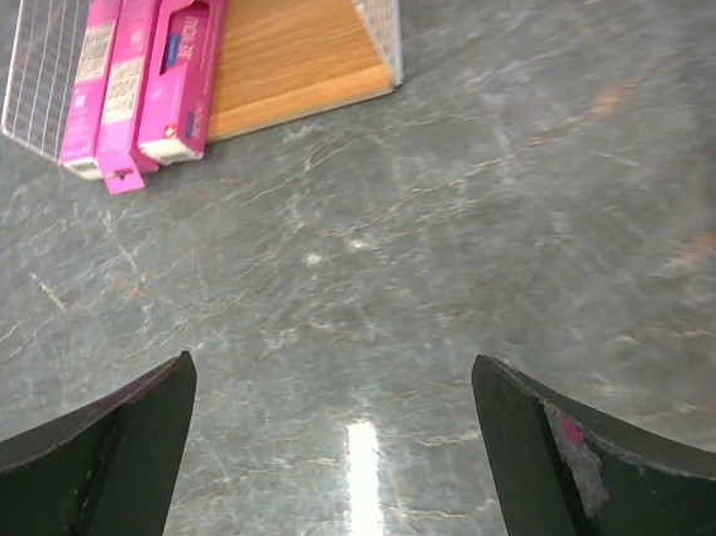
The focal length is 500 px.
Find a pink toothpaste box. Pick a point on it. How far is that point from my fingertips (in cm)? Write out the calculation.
Where the fingertips would meet: at (332, 368), depth ≈ 14.9 cm
Pink toothpaste box: at (191, 19), depth ≈ 39.1 cm
Forward = object depth - fingertip depth = 39.1 - 14.9 = 24.2 cm
Right of the fingertips ≈ -11.6 cm
Down from the fingertips ≈ -24.4 cm
Total distance = √(forward² + right² + down²) = √(24.2² + (-11.6)² + (-24.4)²) = 36.3 cm
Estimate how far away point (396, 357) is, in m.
0.30
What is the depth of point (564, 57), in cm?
30.4
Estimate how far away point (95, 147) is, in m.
0.39
